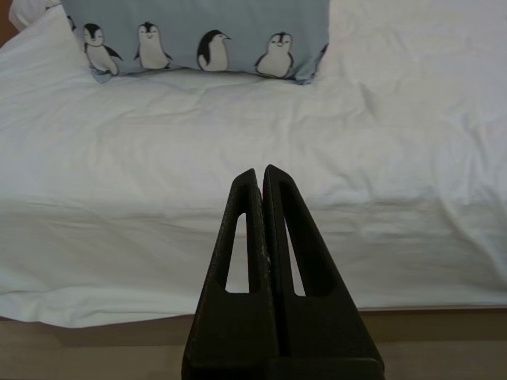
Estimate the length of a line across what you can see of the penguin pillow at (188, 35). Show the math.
Real size ≈ 47.9 cm
Edge pixels: (74, 35), (328, 35)
Size in the image = 328 − 74 = 254 px
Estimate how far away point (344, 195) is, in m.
0.53
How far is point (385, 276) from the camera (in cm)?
61.1
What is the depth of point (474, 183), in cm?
52.8
